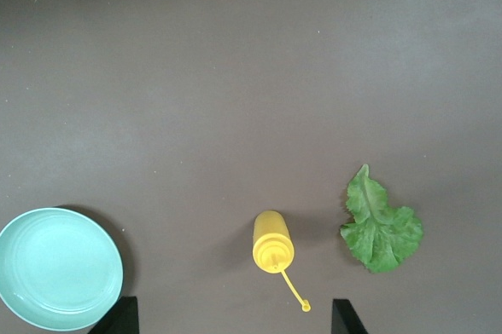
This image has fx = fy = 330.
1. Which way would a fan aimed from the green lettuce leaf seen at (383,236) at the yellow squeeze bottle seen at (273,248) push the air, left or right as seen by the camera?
Left
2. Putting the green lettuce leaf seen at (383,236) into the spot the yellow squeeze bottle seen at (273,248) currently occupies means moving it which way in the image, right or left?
Left
